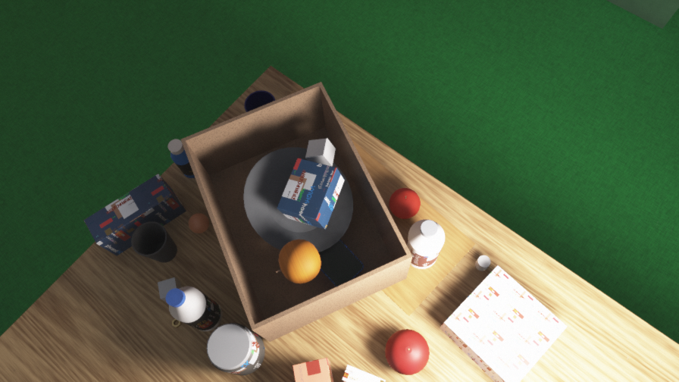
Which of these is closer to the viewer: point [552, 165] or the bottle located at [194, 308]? the bottle located at [194, 308]
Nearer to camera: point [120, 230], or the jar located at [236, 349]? the jar located at [236, 349]
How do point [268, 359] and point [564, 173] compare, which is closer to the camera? point [268, 359]
